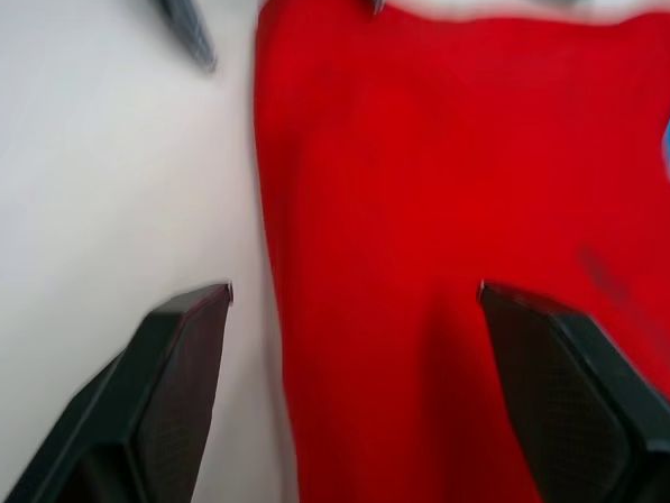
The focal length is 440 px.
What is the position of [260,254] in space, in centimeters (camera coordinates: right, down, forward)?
(-2.2, 0.1, 12.8)

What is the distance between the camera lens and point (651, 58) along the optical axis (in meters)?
0.215

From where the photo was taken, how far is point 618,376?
0.199 feet

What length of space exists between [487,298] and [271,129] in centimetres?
9.8

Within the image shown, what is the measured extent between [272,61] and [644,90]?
174 millimetres

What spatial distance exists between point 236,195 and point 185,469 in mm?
88

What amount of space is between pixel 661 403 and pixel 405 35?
0.575 feet

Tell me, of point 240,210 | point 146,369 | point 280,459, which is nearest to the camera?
point 146,369

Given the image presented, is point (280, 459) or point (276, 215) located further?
point (276, 215)

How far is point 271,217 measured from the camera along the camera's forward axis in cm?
13.8

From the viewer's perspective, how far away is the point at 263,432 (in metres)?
0.103

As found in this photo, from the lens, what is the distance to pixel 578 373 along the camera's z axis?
2.49 inches

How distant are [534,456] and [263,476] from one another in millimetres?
57

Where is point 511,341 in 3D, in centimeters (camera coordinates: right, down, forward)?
(3.4, 1.7, 8.5)

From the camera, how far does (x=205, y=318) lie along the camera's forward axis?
0.081 metres

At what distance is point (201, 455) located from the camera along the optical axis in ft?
0.258

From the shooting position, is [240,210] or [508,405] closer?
[508,405]

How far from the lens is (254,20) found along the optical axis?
0.190 m

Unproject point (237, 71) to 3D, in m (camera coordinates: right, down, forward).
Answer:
(-0.038, -0.071, 0.172)

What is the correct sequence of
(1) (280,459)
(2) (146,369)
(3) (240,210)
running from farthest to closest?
(3) (240,210) > (1) (280,459) > (2) (146,369)

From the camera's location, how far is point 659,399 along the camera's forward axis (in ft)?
0.190

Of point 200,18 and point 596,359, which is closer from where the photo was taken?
point 596,359
